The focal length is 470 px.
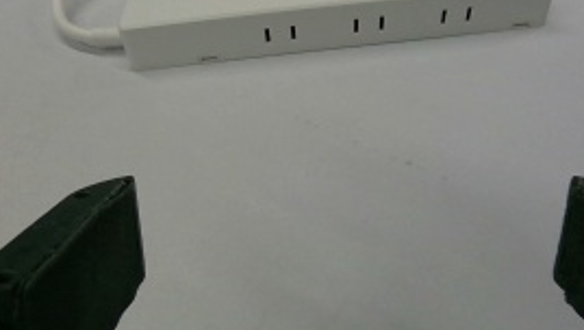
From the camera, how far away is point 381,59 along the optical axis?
229mm

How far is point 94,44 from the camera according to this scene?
25.1 cm

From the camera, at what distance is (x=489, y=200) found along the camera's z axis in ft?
0.543

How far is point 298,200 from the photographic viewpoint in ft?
0.567

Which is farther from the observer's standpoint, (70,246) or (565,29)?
(565,29)

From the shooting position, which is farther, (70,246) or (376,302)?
(376,302)

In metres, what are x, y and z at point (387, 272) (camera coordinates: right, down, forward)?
(0.030, 0.034, 0.149)

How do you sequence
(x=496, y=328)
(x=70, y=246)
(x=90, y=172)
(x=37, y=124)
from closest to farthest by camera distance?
(x=70, y=246), (x=496, y=328), (x=90, y=172), (x=37, y=124)

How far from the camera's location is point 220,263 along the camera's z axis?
157mm

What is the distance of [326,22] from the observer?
0.752ft

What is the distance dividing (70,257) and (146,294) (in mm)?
86

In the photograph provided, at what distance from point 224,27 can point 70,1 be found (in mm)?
135

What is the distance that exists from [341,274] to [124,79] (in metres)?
0.151

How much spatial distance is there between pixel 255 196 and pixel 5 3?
0.243 meters

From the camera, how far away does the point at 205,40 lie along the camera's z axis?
0.231 meters

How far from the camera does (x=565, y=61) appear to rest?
0.711ft

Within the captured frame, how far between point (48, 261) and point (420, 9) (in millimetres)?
209

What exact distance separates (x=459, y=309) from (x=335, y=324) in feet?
0.122

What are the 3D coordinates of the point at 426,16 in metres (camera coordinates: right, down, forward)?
(0.066, -0.073, 0.231)

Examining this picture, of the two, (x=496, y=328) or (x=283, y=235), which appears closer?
(x=496, y=328)

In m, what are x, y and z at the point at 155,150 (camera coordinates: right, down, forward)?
(-0.057, -0.006, 0.197)

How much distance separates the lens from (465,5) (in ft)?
0.749

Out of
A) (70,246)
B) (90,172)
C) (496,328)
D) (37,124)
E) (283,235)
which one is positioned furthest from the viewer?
(37,124)
